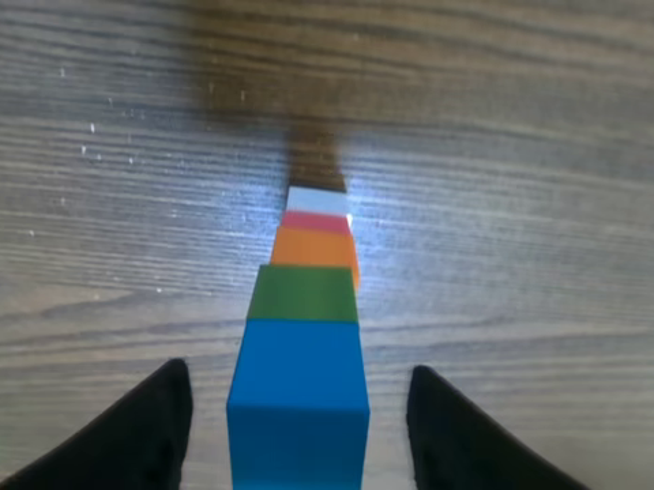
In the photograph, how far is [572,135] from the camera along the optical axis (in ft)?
0.621

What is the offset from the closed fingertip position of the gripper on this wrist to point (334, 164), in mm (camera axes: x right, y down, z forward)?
(9, -65, 93)

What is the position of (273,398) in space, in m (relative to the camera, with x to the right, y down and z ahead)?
(-0.010, 0.029, 0.082)

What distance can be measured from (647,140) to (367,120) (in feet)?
0.383

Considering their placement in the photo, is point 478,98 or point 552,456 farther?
point 552,456

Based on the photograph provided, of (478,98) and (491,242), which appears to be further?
(491,242)

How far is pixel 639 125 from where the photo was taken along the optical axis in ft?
0.620

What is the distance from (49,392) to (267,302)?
20.7 cm

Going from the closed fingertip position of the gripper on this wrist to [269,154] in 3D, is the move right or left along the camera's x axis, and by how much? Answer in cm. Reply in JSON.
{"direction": "left", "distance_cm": 1.9}

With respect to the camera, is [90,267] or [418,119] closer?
[418,119]

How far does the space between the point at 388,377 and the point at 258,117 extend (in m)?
0.150

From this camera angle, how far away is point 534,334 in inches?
9.08

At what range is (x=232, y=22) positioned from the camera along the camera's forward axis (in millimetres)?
166

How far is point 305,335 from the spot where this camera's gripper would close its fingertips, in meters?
0.010

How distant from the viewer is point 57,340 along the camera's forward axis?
22.6 cm

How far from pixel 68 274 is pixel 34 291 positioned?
22mm

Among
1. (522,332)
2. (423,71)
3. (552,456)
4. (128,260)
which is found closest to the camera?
(423,71)

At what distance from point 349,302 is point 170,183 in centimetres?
11.8

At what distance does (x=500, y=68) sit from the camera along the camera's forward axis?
177mm

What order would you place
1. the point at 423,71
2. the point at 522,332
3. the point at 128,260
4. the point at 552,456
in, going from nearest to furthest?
1. the point at 423,71
2. the point at 128,260
3. the point at 522,332
4. the point at 552,456

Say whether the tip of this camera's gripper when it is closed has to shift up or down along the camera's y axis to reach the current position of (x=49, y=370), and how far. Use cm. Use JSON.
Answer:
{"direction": "down", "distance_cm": 3.9}

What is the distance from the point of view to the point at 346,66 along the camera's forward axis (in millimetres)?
174

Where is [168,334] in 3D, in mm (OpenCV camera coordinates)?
(-82, 46, 225)

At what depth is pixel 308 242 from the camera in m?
0.140

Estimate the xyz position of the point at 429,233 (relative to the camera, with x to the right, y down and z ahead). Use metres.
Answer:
(0.046, -0.005, 0.206)

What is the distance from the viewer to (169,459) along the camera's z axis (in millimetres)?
91

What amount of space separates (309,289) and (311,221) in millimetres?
51
